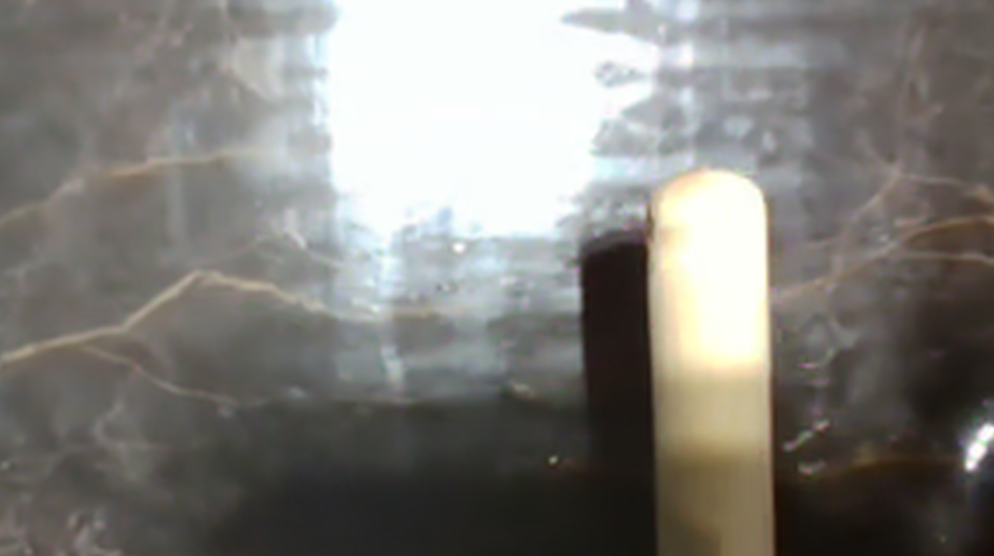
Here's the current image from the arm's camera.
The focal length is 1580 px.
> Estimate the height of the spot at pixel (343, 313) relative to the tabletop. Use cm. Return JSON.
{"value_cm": 0.0}
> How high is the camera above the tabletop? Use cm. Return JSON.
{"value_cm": 25.4}
